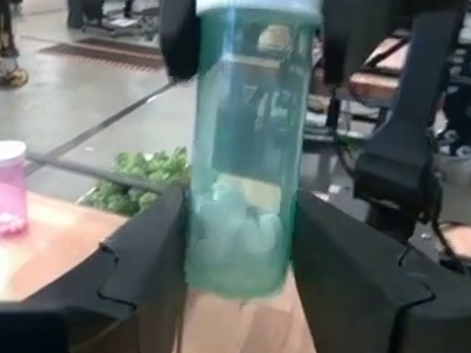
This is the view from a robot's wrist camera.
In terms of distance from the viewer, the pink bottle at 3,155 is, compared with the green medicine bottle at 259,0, farther.
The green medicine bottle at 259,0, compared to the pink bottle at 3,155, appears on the right side in the image.
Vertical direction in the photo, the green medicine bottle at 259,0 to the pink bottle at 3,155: down.
